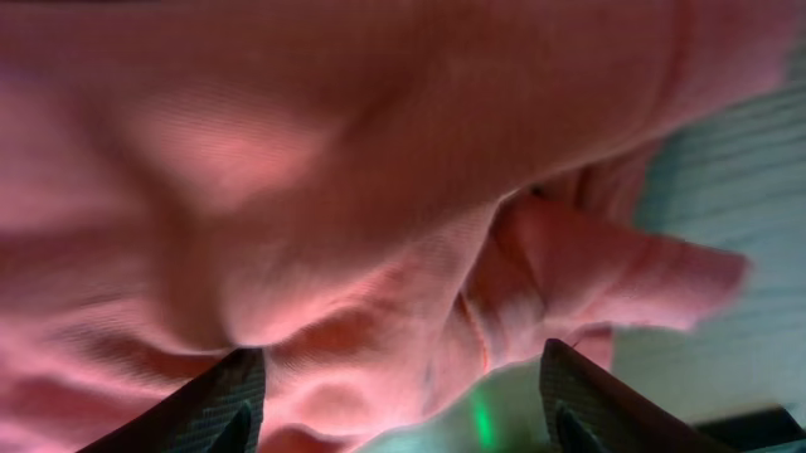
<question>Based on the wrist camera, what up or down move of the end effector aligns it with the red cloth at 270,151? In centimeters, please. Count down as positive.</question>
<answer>-5.0</answer>
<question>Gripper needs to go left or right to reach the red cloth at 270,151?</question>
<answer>left</answer>
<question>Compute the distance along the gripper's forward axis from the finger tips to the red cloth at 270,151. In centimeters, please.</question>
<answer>1.1</answer>
